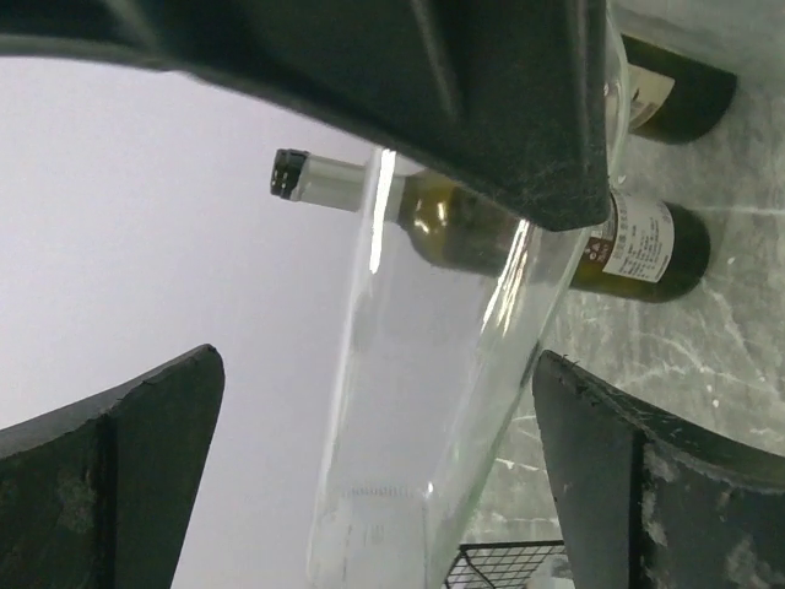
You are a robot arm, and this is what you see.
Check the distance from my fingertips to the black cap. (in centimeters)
18.3 cm
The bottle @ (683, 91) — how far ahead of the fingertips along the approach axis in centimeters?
24.9 cm
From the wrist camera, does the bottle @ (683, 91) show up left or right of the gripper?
Right
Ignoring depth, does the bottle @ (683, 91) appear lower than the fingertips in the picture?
No
